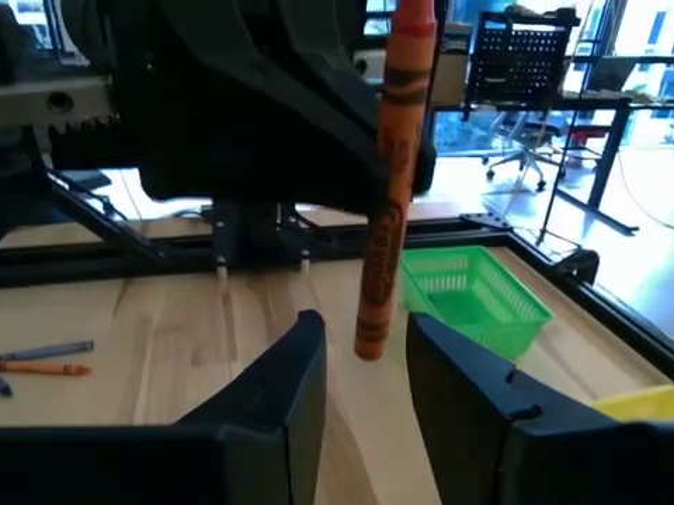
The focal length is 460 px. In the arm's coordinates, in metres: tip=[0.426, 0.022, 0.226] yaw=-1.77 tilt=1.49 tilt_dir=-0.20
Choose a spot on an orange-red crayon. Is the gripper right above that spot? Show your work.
Orange-red crayon: at (410, 69)
Going straight down, the gripper lands at: (374, 329)
Gap right in the picture ≈ 0.003 m
Gap up in the picture ≈ -0.004 m
Picture right, in the arm's axes = (cos(yaw), sin(yaw)) = (cos(-1.77), sin(-1.77)) = (-0.198, -0.980)
Picture up, in the arm's axes = (-sin(yaw), cos(yaw)) = (0.980, -0.198)
Move = gap right · picture right + gap up · picture up = 0.003 · (-0.198, -0.980) + (-0.004) · (0.980, -0.198) = (-0.005, -0.002) m
Target = tip + move = (0.426, 0.022) + (-0.005, -0.002) = (0.421, 0.020) m
Length of the move = √((-0.005)² + (-0.002)²) = 0.005 m
Lined up (within 0.02 m)? 0.005 < 0.02, so yes
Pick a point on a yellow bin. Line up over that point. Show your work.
Yellow bin: at (656, 404)
Going straight down, the gripper lands at: (374, 329)
Gap right in the picture ≈ 0.243 m
Gap up in the picture ≈ 0.175 m (measured in the arm's xy plane; from this camera angle, the point appears below the landing spot)
Picture right, in the arm's axes = (cos(yaw), sin(yaw)) = (cos(-1.77), sin(-1.77)) = (-0.198, -0.980)
Picture up, in the arm's axes = (-sin(yaw), cos(yaw)) = (0.980, -0.198)
Move = gap right · picture right + gap up · picture up = 0.243 · (-0.198, -0.980) + 0.175 · (0.980, -0.198) = (0.123, -0.273) m
Target = tip + move = (0.426, 0.022) + (0.123, -0.273) = (0.549, -0.251) m
Length of the move = √(0.123² + (-0.273)²) = 0.299 m
Already lined up (within 0.02 m)? 0.299 ≥ 0.02, so no
